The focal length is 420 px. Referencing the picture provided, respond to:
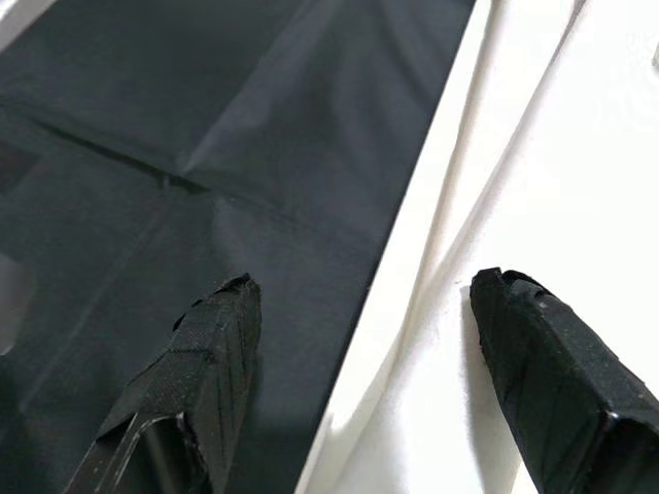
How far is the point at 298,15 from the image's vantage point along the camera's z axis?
0.913ft

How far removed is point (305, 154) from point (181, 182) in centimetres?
6.8

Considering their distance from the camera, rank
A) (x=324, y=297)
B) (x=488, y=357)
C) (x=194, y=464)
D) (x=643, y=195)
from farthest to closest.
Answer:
(x=324, y=297) > (x=643, y=195) > (x=488, y=357) > (x=194, y=464)

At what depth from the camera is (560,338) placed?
2.78 inches

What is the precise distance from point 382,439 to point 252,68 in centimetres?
23.5

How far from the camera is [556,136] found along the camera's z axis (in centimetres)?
12.9

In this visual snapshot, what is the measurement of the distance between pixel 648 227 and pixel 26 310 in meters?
0.25

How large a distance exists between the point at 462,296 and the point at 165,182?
0.18m

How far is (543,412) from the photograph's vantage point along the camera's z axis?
0.07 meters

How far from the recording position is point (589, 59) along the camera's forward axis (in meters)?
0.14

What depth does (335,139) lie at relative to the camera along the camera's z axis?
0.23m

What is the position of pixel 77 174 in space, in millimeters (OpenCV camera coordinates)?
(-140, -39, 231)

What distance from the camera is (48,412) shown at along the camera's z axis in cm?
17.6

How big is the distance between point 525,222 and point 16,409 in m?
0.21

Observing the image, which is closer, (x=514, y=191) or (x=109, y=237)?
(x=514, y=191)

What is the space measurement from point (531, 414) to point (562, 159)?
8.5cm

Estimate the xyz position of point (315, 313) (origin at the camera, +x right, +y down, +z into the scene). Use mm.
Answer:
(-6, 31, 185)

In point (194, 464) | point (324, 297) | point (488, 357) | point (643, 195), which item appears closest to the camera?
point (194, 464)

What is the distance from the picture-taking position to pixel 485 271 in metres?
0.10

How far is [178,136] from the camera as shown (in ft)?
0.78

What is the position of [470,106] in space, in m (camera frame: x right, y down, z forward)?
(0.054, -0.052, 0.157)

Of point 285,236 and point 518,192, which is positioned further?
point 285,236
